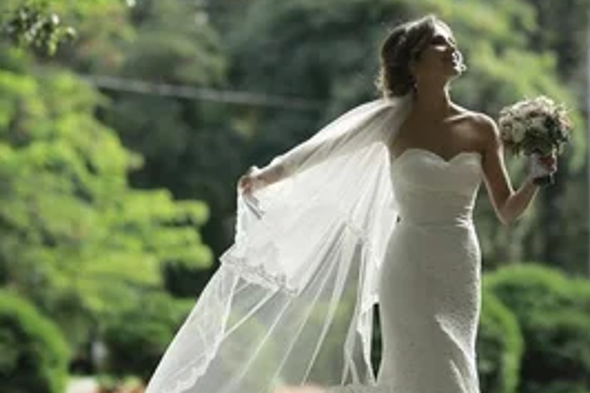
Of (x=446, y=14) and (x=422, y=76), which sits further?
(x=446, y=14)

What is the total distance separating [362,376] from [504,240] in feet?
118

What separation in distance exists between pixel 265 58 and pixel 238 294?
129 feet

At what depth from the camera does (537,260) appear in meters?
51.4

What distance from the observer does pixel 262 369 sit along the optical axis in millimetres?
10760

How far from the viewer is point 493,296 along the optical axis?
3200 centimetres

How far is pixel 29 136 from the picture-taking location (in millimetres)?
43394

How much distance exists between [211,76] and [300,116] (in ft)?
8.12

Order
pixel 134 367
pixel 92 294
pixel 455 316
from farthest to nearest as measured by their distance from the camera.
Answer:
pixel 92 294
pixel 134 367
pixel 455 316

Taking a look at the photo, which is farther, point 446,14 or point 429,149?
point 446,14

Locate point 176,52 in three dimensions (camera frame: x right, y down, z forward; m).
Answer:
(-2.72, -3.31, 50.95)

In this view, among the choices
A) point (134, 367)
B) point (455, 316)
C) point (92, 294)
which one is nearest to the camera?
point (455, 316)

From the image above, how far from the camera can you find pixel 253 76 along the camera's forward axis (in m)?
50.8

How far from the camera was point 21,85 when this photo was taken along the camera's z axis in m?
42.4

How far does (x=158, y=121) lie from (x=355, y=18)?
649 centimetres

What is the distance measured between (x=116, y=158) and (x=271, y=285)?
3309 centimetres

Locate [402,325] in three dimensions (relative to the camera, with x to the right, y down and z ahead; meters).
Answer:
(0.50, 0.60, 10.23)

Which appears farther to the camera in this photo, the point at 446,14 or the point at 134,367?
the point at 446,14

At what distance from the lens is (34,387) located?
32.1m

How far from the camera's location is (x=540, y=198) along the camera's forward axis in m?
49.7

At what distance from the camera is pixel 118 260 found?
42428 mm

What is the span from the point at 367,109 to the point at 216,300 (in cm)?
119

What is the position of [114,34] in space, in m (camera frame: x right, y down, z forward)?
(-3.89, -3.49, 47.95)
